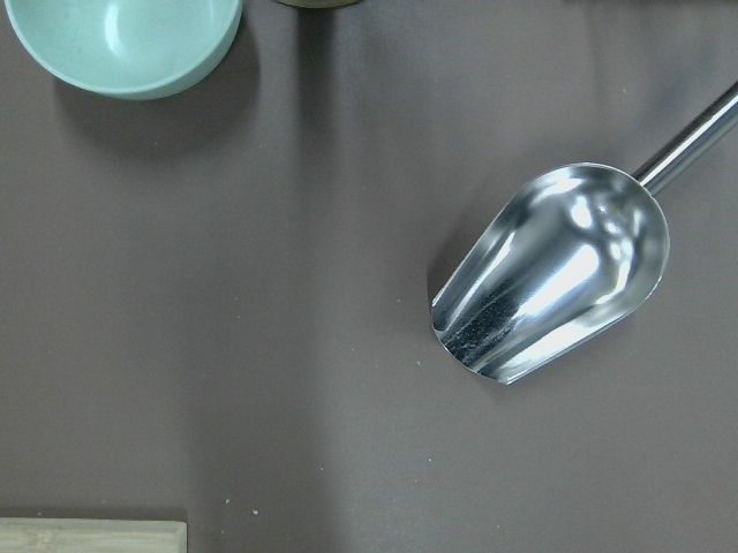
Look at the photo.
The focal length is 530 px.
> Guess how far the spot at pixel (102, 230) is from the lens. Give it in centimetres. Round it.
The depth is 35 cm.
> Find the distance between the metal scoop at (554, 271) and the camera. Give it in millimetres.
Estimated at 330 mm.
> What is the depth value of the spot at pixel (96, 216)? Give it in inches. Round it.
Maybe 14 in.
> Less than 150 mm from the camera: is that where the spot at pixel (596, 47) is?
No
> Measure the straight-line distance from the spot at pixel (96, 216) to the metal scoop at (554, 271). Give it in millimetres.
Roughly 296 mm.
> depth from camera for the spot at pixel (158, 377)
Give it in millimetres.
Estimated at 347 mm.
